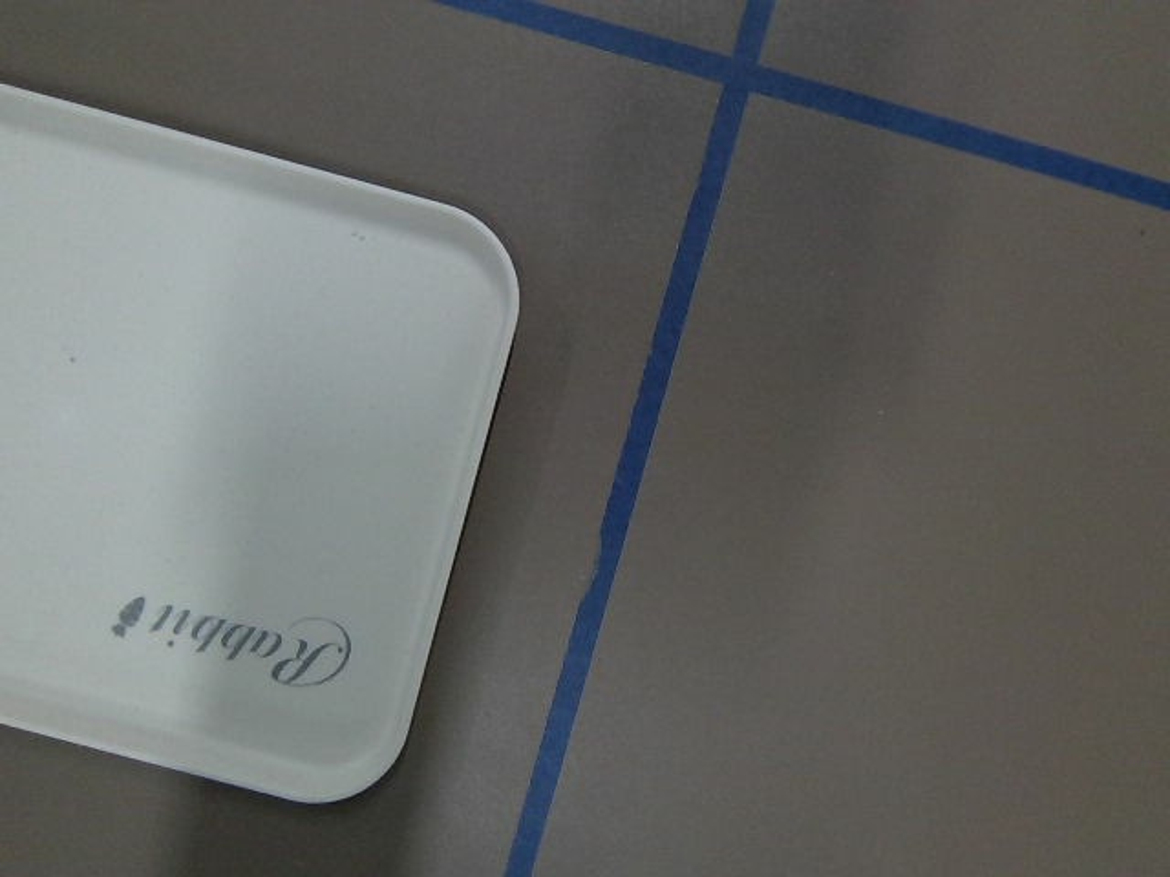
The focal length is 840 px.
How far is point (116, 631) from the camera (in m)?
0.317
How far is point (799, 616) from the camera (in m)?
0.323
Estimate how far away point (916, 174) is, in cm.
31.8
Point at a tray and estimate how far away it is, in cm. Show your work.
Location: (253, 346)
Opposite edges: (112, 752), (271, 157)
Span in the image = √((271 - 112)² + (752 - 157)²) = 616 px
Actual span ≈ 22.9 cm
Depth = focal length × actual span / span in the image = 840 × 22.9 / 616 = 31.2 cm
